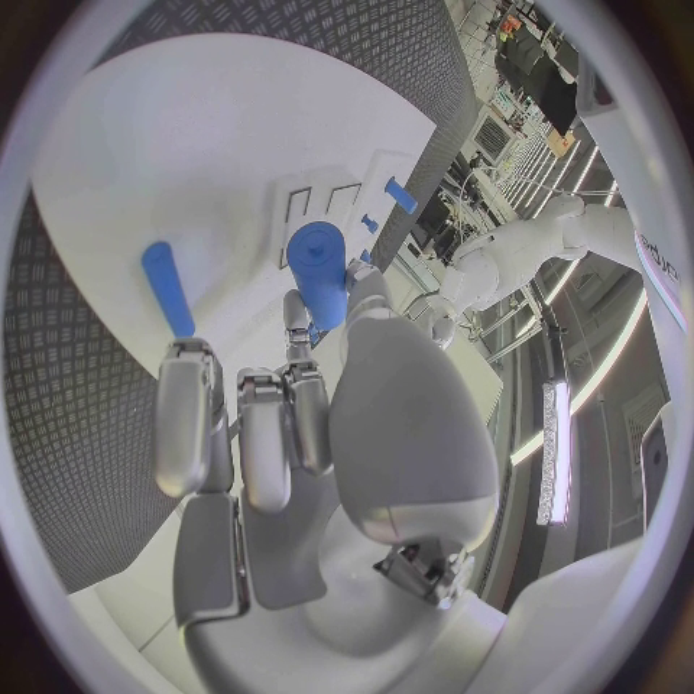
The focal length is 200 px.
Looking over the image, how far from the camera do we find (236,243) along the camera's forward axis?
0.107 meters

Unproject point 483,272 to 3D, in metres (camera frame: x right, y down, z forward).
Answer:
(0.269, -0.112, 0.299)

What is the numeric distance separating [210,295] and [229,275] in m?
0.017

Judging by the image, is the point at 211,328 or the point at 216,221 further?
the point at 211,328

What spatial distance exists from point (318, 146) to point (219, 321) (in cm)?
12.8

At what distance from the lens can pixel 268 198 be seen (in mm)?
104

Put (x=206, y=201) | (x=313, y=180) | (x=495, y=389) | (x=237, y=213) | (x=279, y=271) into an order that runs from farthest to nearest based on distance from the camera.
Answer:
(x=495, y=389), (x=279, y=271), (x=313, y=180), (x=237, y=213), (x=206, y=201)

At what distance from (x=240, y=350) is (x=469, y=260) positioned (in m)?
0.397

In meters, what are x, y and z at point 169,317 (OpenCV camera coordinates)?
(-0.089, -0.012, 0.078)

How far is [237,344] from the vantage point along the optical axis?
183 mm

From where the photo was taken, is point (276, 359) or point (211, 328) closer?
point (211, 328)

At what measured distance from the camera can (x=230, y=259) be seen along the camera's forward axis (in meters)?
0.111

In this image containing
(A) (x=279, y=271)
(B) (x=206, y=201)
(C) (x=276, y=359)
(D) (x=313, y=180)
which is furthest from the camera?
(C) (x=276, y=359)

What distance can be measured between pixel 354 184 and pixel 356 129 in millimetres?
37

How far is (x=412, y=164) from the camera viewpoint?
0.236 m

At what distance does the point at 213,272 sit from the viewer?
104 millimetres

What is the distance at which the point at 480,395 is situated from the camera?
1.126 m

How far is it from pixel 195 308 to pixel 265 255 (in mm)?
61

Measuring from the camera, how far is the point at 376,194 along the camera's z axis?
0.215m

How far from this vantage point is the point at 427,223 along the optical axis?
1.598m

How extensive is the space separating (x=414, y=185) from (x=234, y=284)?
0.377 meters

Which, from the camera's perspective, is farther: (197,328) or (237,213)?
(197,328)

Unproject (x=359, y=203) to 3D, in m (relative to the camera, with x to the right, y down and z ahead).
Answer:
(0.021, -0.130, 0.198)
